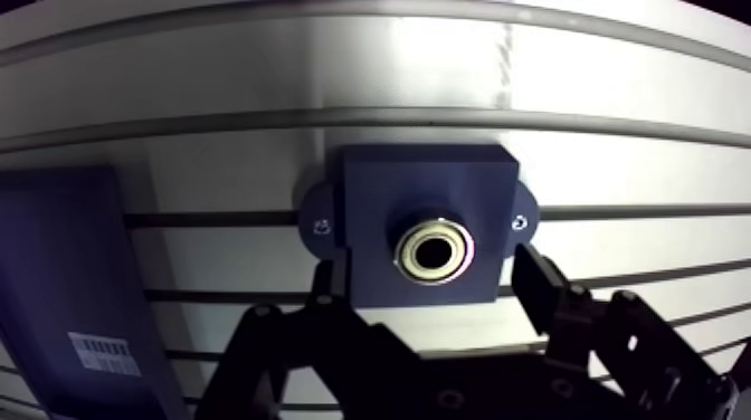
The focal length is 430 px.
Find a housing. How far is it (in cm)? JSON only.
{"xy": [373, 190], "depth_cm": 17.7}
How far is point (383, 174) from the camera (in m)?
0.17
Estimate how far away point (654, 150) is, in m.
0.20
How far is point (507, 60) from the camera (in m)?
0.17
